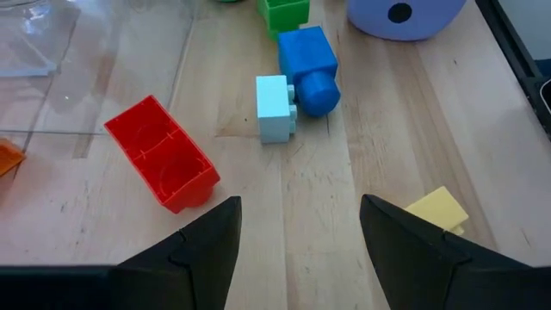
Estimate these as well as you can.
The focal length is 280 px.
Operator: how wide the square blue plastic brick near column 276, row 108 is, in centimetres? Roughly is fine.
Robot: 2 cm
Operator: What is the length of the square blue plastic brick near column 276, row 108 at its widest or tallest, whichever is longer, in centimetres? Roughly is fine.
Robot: 4 cm
